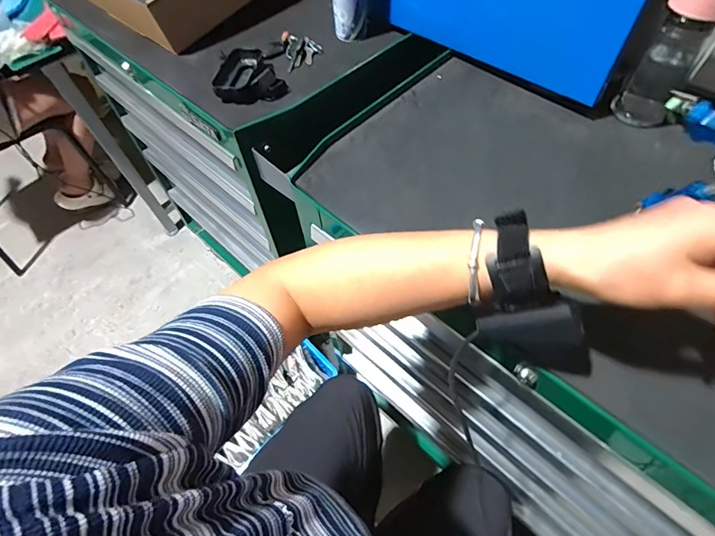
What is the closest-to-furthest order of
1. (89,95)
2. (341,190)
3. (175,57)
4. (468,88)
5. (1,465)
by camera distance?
1. (1,465)
2. (341,190)
3. (468,88)
4. (175,57)
5. (89,95)

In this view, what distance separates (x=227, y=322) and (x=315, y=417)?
1.592 feet

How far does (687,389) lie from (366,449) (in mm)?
497

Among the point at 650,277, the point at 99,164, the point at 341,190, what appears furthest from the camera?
the point at 99,164

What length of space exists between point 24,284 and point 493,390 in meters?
1.888

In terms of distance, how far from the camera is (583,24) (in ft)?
2.108

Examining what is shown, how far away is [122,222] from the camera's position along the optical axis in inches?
66.28

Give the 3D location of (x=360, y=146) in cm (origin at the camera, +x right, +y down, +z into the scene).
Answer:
(0.3, -15.6, 50.8)

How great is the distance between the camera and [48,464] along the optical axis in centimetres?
16.4

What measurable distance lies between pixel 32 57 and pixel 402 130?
3.243 feet

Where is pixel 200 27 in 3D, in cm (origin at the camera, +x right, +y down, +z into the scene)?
(-26.6, -40.7, 67.1)

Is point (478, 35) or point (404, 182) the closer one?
point (404, 182)

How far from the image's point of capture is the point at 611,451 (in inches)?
13.98

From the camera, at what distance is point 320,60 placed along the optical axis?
642 millimetres

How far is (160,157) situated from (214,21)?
583mm

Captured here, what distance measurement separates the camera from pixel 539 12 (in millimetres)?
667

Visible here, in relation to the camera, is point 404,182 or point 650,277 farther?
point 404,182

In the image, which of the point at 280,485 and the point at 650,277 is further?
the point at 280,485

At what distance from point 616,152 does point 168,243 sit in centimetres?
156.0

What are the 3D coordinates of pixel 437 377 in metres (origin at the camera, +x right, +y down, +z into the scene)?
(0.127, 0.172, 0.625)

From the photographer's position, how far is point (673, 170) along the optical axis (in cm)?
45.3

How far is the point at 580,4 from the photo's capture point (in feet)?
2.076

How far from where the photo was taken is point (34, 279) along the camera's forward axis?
5.267ft
